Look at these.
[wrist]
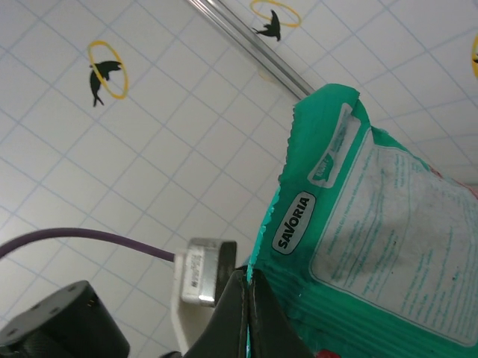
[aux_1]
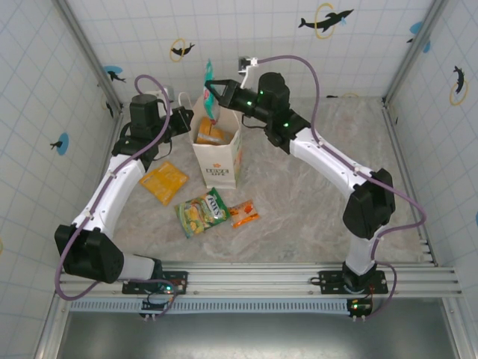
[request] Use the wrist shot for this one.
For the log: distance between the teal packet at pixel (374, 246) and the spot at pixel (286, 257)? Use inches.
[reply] 1.7
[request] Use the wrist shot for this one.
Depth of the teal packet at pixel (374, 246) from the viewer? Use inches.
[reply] 5.2
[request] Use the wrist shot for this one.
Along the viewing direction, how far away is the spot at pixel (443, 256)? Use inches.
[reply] 5.5
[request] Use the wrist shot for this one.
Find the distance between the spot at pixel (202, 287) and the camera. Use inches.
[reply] 7.1
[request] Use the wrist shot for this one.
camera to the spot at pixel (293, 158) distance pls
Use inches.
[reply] 5.1
